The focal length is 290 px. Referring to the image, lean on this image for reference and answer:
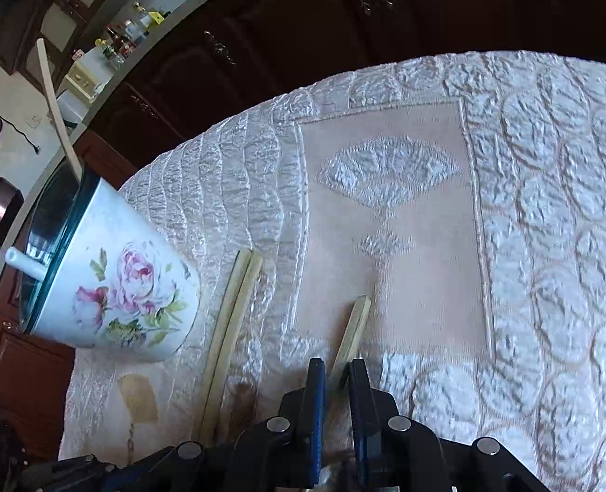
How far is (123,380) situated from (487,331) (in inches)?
10.87

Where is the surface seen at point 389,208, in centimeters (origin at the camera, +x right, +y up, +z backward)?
(4.5, 2.1, -14.5)

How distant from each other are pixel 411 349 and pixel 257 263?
10.8cm

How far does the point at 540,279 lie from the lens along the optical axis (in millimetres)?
93

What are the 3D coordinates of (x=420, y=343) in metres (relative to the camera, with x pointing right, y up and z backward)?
(0.049, -0.040, -0.109)

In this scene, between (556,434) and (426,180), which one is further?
(426,180)

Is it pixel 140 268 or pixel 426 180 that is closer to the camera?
pixel 426 180

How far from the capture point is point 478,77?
0.388 ft

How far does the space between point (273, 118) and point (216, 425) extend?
199 mm

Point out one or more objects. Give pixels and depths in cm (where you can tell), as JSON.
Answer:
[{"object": "quilted white tablecloth", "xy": [584, 225]}, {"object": "single wooden chopstick", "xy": [353, 327], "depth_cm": 12.6}]

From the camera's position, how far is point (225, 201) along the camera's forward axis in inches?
8.42

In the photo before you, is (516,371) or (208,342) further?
(208,342)

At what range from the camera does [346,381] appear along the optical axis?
11.3 cm

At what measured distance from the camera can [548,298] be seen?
87mm

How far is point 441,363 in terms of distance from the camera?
0.100 meters

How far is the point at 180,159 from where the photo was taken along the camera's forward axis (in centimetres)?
24.9

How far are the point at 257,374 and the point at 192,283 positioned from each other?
0.096 meters

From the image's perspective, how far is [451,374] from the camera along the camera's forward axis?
96 mm
